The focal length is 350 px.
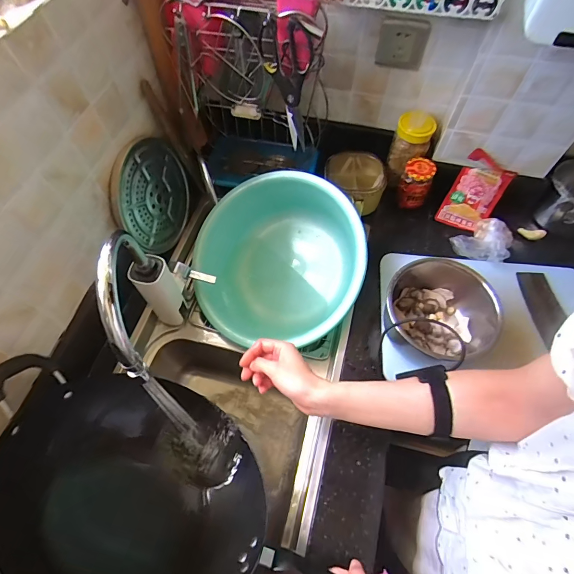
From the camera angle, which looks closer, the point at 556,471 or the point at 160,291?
the point at 556,471

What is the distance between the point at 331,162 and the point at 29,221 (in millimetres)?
625

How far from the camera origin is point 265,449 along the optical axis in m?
0.825

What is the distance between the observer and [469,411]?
42.2 cm

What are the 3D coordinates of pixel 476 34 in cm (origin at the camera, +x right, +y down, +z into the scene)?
(35.2, -47.0, 66.0)

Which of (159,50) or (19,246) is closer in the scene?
(19,246)

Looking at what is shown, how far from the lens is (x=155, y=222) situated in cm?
74.8

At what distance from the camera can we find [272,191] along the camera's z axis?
78.9 cm

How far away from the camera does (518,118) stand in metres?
0.699

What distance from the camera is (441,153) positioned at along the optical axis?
0.808m

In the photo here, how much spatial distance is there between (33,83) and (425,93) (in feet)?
2.472

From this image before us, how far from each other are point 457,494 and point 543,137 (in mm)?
685

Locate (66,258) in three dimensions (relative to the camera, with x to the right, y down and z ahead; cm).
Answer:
(-36.7, -4.7, 59.2)

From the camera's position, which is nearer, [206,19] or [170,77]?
[206,19]

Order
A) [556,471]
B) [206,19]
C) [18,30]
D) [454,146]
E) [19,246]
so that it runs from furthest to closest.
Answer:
[454,146] > [206,19] > [19,246] > [18,30] > [556,471]

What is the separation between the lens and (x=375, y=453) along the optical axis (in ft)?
2.028

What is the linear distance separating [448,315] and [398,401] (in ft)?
1.163

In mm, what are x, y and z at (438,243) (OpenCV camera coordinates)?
(358, -104, 838)

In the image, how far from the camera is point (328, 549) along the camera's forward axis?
55.4 cm

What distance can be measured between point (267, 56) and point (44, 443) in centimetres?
68.1

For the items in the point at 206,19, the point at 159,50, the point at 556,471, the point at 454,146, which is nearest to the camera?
the point at 556,471

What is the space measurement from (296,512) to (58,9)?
32.96 inches

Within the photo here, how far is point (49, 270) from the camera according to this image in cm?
55.7
